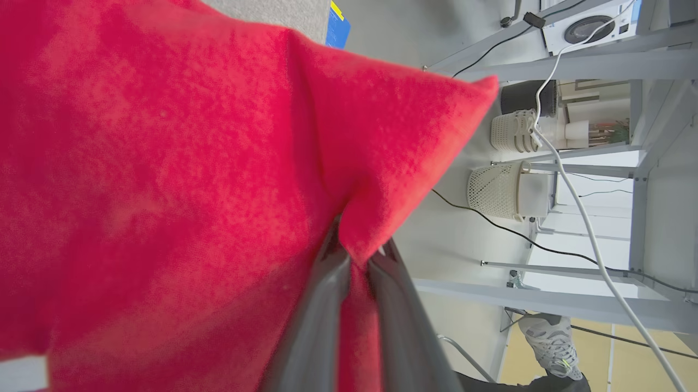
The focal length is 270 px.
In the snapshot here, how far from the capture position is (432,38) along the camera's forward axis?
1136mm

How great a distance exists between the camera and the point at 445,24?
1.192 m
